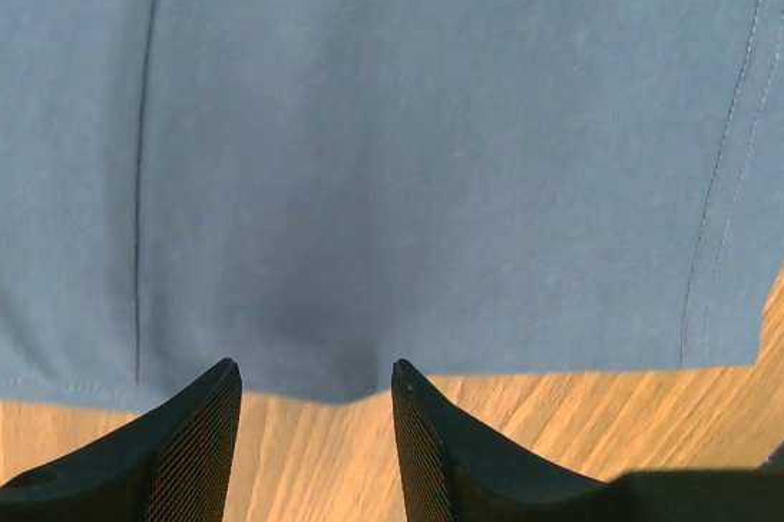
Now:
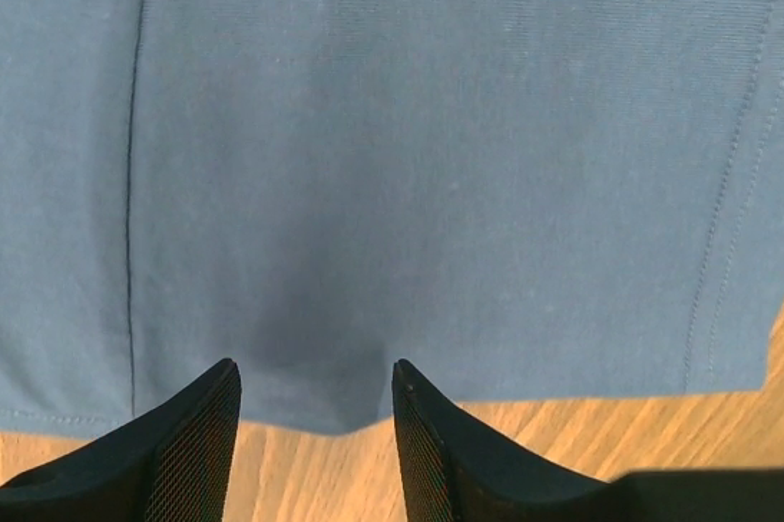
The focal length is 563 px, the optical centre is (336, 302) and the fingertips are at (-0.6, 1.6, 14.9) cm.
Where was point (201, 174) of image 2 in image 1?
[211, 138]
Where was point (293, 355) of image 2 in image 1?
[297, 324]
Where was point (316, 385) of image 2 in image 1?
[318, 353]
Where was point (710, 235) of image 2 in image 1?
[706, 208]
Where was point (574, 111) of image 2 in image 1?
[576, 80]
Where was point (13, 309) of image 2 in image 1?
[20, 272]
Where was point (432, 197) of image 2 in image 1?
[437, 164]
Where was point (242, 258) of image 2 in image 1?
[249, 225]
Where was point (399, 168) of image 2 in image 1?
[405, 135]
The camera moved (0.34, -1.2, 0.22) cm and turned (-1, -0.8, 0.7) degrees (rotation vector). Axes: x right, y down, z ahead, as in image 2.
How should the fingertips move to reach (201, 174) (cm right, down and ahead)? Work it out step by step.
In image 1: (211, 138)
Lens distortion: small
Corrected for the turn = (211, 138) rotated by (1, 0.8, -0.7) degrees = (217, 129)
Parallax in y = 129 − 174 = -45 px
Pixels from centre = 129 − 302 = -173 px
Depth = (focal length × move down − pixels from centre × move ahead) / parallax = (563 × (-1.2) − (-173) × 0.22) / (-45) = (-675.6 − (-38.06)) / (-45) = -637.54 / (-45) = 14.2 cm
Right of the camera = (x − centre x) × depth / focal length = (201 − 336) × 14.2 / 563 = -3.4 cm
Down from the camera = (y − centre y) × depth / focal length = (174 − 302) × 14.2 / 563 = -3.2 cm
Offset = (right, down, depth) − fingertips = (-3.4, -3.2, 14.2) − (-0.6, 1.6, 14.9) = (-2.8, -4.8, -0.7) cm
Would closing now pinch that exact spot? no
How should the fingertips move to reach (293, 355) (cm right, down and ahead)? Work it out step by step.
In image 1: (297, 324)
Lens distortion: small
Corrected for the turn = (297, 324) rotated by (1, 0.8, -0.7) degrees = (305, 315)
Parallax in y = 315 − 355 = -40 px
Pixels from centre = 315 − 302 = 13 px
Depth = (focal length × move down − pixels from centre × move ahead) / parallax = (563 × (-1.2) − 13 × 0.22) / (-40) = (-675.6 − 2.86) / (-40) = -678.46 / (-40) = 17.0 cm
Right of the camera = (x − centre x) × depth / focal length = (293 − 336) × 17.0 / 563 = -1.3 cm
Down from the camera = (y − centre y) × depth / focal length = (355 − 302) × 17.0 / 563 = 1.6 cm
Offset = (right, down, depth) − fingertips = (-1.3, 1.6, 17.0) − (-0.6, 1.6, 14.9) = (-0.7, 0.0, 2.1) cm
Would closing now pinch that exact spot? maybe
